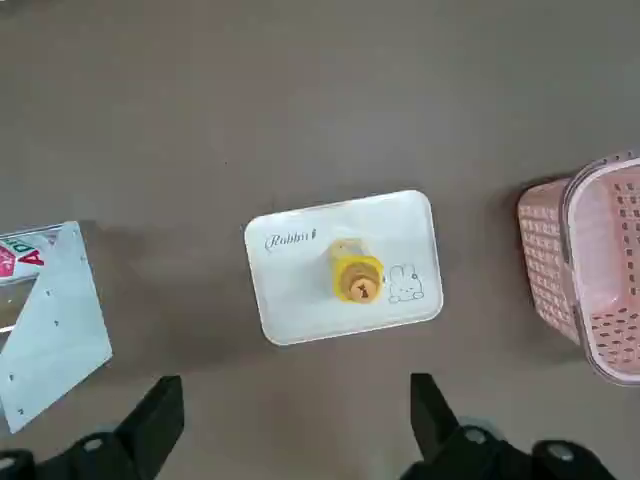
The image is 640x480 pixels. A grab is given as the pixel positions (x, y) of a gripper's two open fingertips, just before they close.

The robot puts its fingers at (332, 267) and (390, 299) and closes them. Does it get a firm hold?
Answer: Yes

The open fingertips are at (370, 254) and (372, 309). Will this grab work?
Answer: Yes

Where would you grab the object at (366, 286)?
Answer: [[355, 251], [360, 318]]

